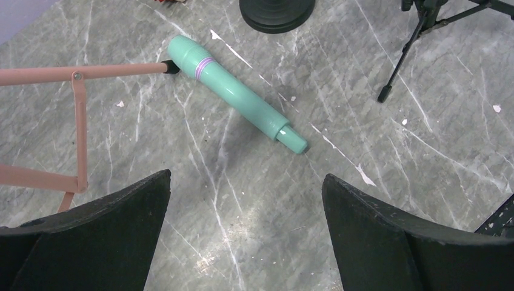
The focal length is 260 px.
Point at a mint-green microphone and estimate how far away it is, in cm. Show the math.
Location: (191, 57)
Endpoints: (229, 105), (245, 86)
Span in the image = sqrt((245 - 229)^2 + (105 - 86)^2) = 25 px
Actual span: about 3.2 cm
Distance = focal length * actual span / span in the image = 260 * 3.2 / 25 = 33.3 cm
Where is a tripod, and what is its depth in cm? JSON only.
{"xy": [427, 27], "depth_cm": 31.6}
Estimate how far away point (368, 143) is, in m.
0.32
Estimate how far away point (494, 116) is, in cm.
31.0
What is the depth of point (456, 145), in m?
0.31
